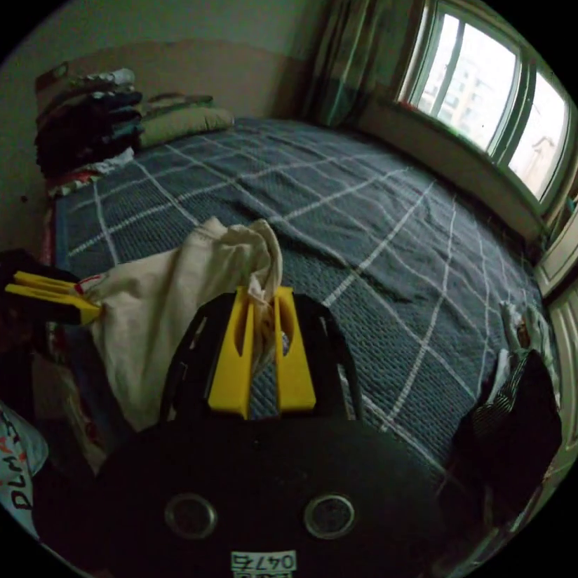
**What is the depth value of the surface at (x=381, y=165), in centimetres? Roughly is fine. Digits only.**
94

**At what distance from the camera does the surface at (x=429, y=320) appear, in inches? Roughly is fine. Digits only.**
15

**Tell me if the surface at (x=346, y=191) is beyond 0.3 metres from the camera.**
Yes.

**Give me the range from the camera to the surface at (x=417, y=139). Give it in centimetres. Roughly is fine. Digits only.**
127

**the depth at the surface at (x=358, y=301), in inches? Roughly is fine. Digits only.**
14

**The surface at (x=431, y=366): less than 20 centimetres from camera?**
No.

